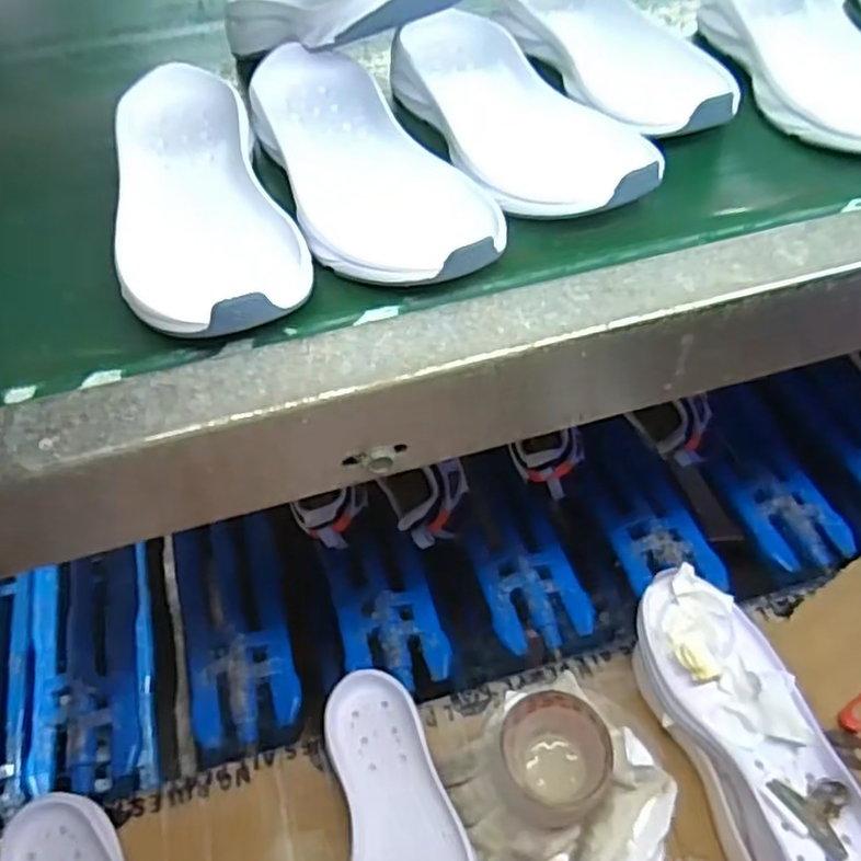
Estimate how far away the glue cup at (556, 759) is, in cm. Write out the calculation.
Edges: (556, 690), (556, 829)
Real size: about 10.5 cm
Size in the image = 829 - 690 = 139 px
Focal length: about 730 px
Distance = focal length * real size / size in the image = 730 * 10.5 / 139 = 55.1 cm
